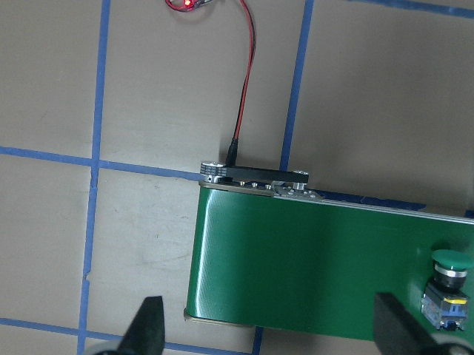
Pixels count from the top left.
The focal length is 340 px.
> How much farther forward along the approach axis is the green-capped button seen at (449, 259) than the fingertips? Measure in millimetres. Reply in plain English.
The approach-axis offset between the TCP and the green-capped button seen at (449, 259) is 198 mm.
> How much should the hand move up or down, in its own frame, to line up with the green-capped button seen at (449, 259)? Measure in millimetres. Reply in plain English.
In the gripper's own frame, the vertical correction needed to align with the green-capped button seen at (449, 259) is 50 mm down.
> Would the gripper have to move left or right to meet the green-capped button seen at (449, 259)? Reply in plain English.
Horizontally, the green-capped button seen at (449, 259) is offset from the gripper to the right.
